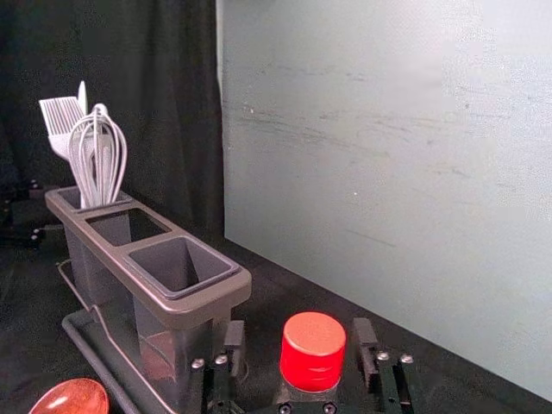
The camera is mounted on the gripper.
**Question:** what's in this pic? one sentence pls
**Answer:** A wrist-camera view of a red cap between two black gripper fingers, next to a utensil holder with a whisk in it, on a black cloth in front of a pale grey panel.

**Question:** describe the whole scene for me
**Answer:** A grey-brown utensil caddy with three compartments stands on a black cloth at left, with a whisk and other pale utensils sticking out of it. A red cap sits between two dark gripper fingers at the bottom, and part of a shiny reddish-brown rounded object shows in the lower left corner. Behind them are a black curtain and a scuffed light grey panel.

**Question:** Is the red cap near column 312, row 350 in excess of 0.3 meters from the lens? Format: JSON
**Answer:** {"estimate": false}

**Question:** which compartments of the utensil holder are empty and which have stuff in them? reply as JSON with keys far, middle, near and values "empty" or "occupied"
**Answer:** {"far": "occupied", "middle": "empty", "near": "empty"}

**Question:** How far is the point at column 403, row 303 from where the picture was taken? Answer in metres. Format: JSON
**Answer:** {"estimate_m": 0.741}

